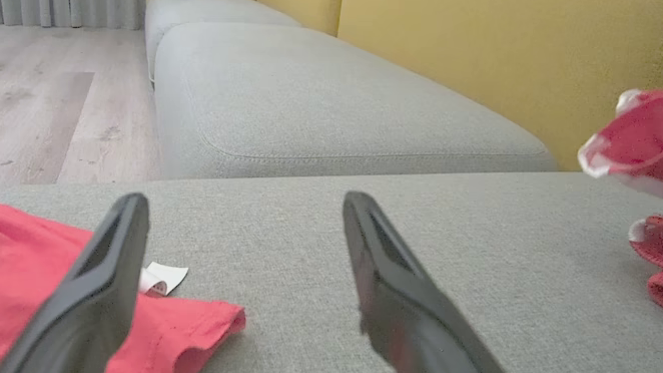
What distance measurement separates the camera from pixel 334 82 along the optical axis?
2.820 feet

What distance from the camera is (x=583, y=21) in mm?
821

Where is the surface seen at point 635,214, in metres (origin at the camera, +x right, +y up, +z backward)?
(0.269, -0.024, -0.483)

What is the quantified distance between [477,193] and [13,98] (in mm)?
1828

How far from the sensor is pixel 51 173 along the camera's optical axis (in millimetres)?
1197

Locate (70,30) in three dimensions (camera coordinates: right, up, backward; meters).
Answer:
(-1.759, 1.064, -3.045)

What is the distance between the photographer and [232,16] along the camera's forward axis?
1.672 m

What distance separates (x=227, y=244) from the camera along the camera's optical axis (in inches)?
13.30

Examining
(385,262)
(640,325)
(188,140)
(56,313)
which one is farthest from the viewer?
(188,140)

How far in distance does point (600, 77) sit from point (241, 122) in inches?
21.35

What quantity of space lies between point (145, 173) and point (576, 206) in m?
1.064

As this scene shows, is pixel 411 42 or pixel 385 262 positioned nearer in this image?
pixel 385 262

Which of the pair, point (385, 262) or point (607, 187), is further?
point (607, 187)

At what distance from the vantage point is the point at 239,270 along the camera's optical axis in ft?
1.016

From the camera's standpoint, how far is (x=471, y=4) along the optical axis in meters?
1.064

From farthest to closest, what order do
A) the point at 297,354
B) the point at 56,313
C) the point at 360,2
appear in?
the point at 360,2 → the point at 297,354 → the point at 56,313

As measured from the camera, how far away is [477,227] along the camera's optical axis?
0.411 meters

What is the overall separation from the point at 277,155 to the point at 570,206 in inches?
12.99

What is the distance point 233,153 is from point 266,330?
39.8cm

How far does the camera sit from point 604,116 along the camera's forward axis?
0.792 m

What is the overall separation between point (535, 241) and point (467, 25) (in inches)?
30.85

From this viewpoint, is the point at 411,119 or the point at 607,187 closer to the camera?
the point at 607,187

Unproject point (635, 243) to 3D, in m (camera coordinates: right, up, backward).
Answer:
(0.199, -0.037, -0.357)
